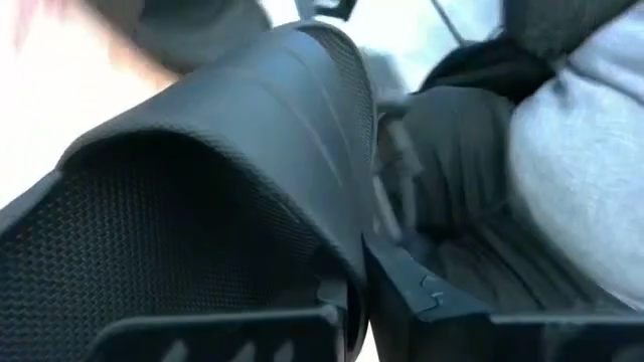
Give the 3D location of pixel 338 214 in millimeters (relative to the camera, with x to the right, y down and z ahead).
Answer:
(4, 8, 90)

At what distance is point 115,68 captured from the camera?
0.21 meters

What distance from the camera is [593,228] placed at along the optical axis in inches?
15.88

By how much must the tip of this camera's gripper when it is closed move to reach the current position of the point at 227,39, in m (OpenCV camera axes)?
(-0.078, -0.120, 0.117)

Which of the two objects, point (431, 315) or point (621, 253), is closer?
point (431, 315)

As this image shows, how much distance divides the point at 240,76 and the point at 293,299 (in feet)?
0.20

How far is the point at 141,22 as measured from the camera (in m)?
0.19

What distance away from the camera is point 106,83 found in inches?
7.86

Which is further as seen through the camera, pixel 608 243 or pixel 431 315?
pixel 608 243

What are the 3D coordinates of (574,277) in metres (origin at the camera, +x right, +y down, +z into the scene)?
(0.326, 0.121, 0.422)

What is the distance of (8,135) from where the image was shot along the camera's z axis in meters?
0.16

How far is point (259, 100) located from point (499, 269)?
47.5 centimetres

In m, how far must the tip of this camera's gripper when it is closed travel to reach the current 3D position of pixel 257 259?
0.04

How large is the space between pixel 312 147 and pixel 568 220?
1.521ft

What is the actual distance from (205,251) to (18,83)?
6.64 inches

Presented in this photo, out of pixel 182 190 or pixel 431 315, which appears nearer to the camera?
pixel 431 315

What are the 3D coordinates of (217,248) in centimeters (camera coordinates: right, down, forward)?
(-3.6, 2.2, 11.1)

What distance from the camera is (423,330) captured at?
54mm

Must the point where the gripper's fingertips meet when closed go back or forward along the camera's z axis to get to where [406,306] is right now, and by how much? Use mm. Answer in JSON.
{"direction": "back", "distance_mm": 48}

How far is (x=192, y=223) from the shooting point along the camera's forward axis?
0.342 ft

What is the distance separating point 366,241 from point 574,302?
0.47 meters

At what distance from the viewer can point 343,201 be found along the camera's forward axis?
9.7cm

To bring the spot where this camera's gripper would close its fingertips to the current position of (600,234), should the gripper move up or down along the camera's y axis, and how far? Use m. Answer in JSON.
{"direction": "down", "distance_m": 0.043}

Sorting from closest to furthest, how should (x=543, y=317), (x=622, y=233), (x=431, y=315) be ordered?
(x=543, y=317), (x=431, y=315), (x=622, y=233)

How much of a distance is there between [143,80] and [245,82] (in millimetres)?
161

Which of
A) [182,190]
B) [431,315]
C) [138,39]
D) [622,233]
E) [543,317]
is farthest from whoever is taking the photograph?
[622,233]

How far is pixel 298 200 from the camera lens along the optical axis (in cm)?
7.7
